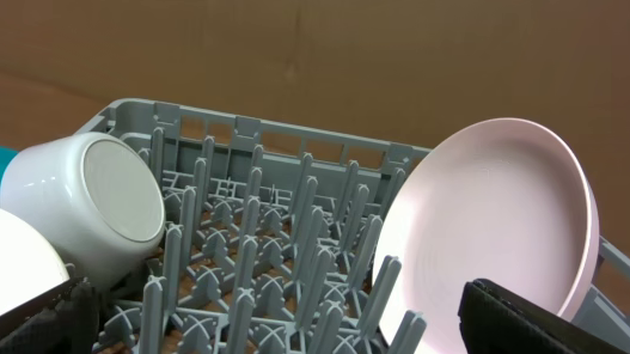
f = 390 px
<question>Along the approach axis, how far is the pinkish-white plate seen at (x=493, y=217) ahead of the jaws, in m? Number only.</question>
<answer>0.169</answer>
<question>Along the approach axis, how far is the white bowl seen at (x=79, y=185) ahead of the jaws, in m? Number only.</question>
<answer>0.136</answer>
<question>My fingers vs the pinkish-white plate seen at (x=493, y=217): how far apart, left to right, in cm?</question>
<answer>right: 15.7</answer>
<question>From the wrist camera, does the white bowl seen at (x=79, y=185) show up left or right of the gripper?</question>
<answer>left</answer>
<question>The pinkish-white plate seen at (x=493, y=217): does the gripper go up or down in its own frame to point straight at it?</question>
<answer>down</answer>
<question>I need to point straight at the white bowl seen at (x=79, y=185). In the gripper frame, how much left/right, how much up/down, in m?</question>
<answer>left: 0.124 / down: 0.044</answer>
